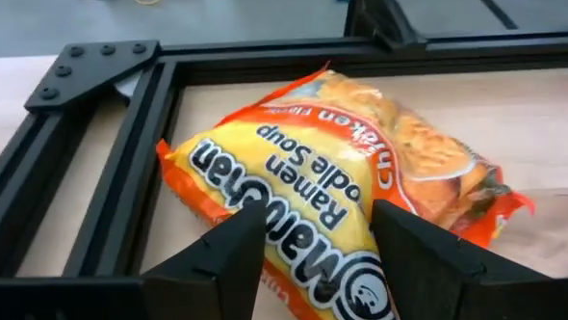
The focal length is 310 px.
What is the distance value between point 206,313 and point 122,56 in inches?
7.91

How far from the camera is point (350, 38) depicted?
0.706 feet

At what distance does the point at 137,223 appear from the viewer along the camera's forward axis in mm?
146

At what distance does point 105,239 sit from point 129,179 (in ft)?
0.10

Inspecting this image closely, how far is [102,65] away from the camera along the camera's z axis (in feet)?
0.66

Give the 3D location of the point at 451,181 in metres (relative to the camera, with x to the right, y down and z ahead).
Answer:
(0.072, 0.009, 0.131)

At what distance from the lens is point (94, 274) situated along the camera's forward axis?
124 mm

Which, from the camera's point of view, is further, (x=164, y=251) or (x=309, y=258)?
(x=164, y=251)

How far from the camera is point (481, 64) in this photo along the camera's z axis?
22.4 cm

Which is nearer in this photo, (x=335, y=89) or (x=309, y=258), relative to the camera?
(x=309, y=258)

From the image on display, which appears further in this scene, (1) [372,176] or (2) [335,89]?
(2) [335,89]

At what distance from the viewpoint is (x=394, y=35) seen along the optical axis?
0.20 meters

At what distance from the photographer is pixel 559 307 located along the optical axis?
0.04 m

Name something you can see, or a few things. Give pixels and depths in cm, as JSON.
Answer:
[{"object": "orange Maruchan packet", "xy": [335, 167], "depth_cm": 11.7}]

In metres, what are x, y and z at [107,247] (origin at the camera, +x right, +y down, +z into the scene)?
(-0.074, 0.036, 0.130)

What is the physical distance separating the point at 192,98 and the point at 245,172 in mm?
109

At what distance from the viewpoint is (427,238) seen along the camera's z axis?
74 millimetres

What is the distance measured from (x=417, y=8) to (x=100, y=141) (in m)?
2.29
